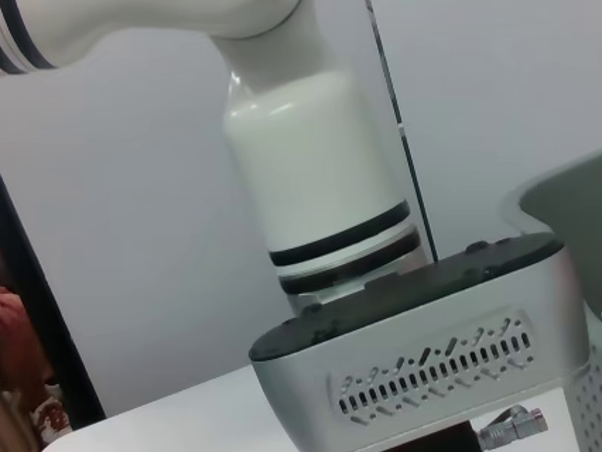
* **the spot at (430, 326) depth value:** 28.7 cm
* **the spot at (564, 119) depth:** 84.4 cm
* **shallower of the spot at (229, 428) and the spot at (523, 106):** the spot at (229, 428)
